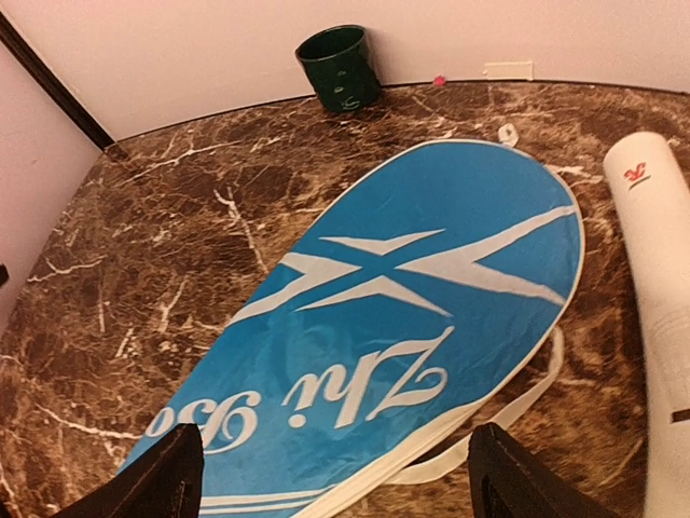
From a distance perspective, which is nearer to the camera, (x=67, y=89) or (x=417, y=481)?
(x=417, y=481)

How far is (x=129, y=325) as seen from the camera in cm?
38.0

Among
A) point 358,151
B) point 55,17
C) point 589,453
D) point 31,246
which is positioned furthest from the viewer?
point 31,246

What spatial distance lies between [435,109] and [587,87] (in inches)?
7.60

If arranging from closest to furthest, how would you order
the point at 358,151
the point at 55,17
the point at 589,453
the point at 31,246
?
the point at 589,453
the point at 358,151
the point at 55,17
the point at 31,246

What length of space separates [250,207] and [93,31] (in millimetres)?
485

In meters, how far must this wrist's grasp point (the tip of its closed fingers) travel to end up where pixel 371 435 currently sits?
0.136

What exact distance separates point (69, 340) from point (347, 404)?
41.5 centimetres

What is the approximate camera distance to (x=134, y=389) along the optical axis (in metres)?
0.330

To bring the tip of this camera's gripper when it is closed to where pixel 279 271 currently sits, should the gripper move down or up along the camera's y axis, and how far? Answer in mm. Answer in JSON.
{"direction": "up", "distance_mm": 42}

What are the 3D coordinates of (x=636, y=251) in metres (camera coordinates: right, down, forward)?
(0.191, -0.005, 0.180)

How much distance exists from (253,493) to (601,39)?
57.3 cm

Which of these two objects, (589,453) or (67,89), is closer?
(589,453)

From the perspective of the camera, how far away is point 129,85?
1.891 feet

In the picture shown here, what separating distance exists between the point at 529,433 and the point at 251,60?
1.836ft

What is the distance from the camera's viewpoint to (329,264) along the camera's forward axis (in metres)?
0.288

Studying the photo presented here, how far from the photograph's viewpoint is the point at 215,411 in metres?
0.260

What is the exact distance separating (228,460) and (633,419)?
0.954ft

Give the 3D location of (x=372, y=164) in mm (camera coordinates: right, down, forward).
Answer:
(39, -99, 375)

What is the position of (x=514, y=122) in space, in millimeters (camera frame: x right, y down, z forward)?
(190, -145, 340)

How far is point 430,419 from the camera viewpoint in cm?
20.6

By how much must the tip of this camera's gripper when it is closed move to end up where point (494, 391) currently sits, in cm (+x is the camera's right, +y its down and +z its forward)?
(9.8, 2.9, 11.0)

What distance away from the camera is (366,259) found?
0.280m

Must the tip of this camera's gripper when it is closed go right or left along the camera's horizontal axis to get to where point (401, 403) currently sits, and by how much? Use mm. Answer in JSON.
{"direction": "right", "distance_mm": 41}

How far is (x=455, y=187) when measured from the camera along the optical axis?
0.958ft

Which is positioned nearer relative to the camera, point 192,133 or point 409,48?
point 409,48

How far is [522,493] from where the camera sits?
64 millimetres
